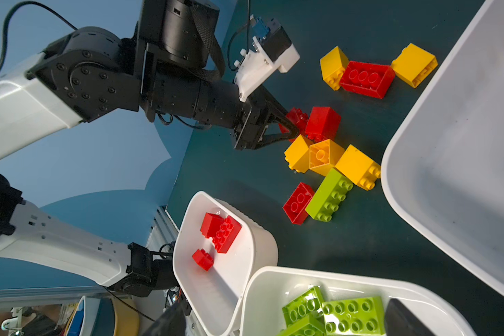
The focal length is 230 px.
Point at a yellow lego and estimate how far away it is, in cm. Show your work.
Pixel: (416, 63)
Endpoints: (402, 52), (426, 76)
Apparent span = sqrt((426 - 402)^2 + (76 - 52)^2) = 34 px
Physical span: about 4.0 cm
Distance = focal length * physical span / apparent span = 230 * 4.0 / 34 = 27.1 cm
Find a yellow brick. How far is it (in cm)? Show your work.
Pixel: (357, 166)
Endpoints: (341, 156), (375, 181)
Apparent span = sqrt((375 - 341)^2 + (181 - 156)^2) = 42 px
Physical span: about 4.8 cm
Distance = focal length * physical span / apparent span = 230 * 4.8 / 42 = 26.3 cm
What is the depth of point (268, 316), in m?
0.305
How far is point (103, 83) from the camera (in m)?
0.230
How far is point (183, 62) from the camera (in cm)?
24.4
